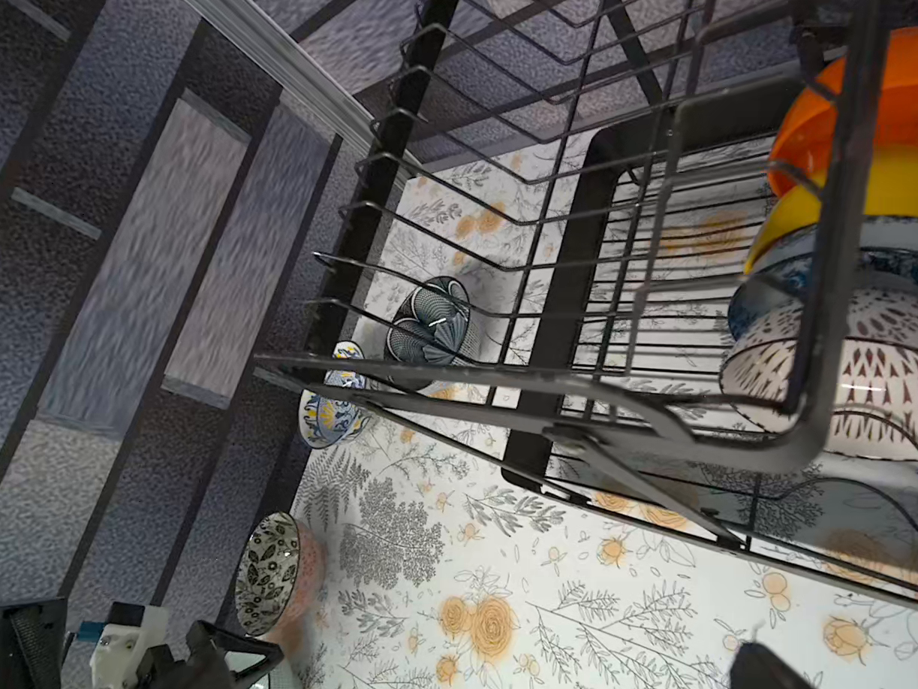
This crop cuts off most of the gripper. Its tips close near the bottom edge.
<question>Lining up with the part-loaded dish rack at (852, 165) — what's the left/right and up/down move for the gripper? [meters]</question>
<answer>0.075 to the right, 0.080 up</answer>
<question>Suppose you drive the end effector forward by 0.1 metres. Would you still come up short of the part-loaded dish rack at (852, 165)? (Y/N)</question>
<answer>N</answer>
